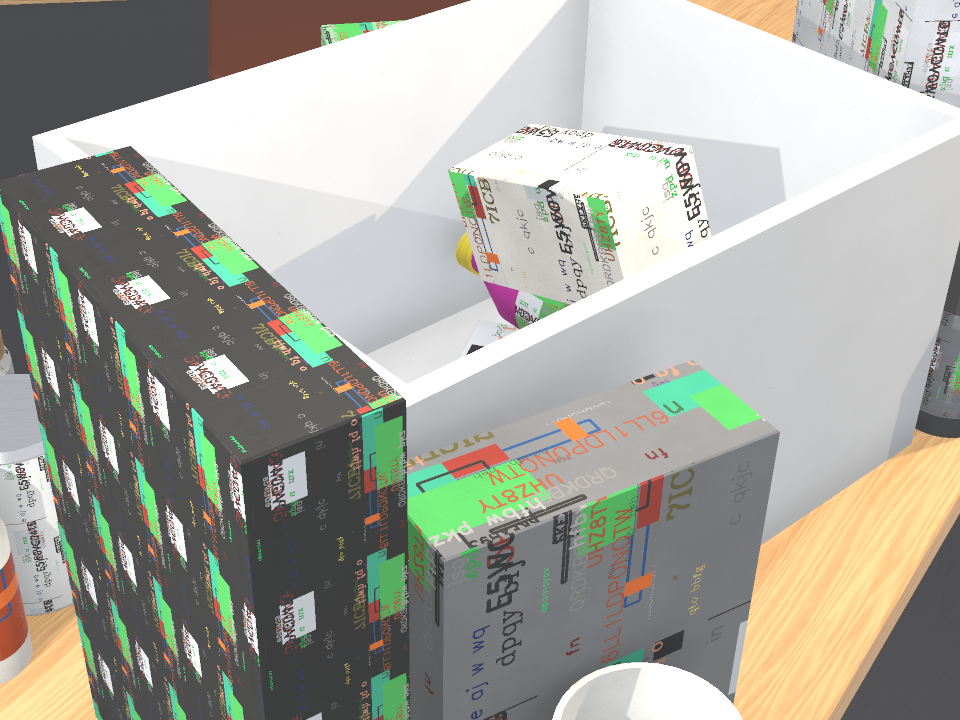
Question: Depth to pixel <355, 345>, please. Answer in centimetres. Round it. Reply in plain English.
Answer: I'd estimate 96 centimetres.

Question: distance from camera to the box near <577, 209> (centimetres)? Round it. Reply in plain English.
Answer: Looks like 79 centimetres.

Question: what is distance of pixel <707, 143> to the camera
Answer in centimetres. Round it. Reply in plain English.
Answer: Maybe 93 centimetres.

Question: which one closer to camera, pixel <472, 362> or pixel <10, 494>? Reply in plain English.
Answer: Pixel <472, 362> is in front.

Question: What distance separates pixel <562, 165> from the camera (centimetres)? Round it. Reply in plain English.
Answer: Depth: 83 centimetres.

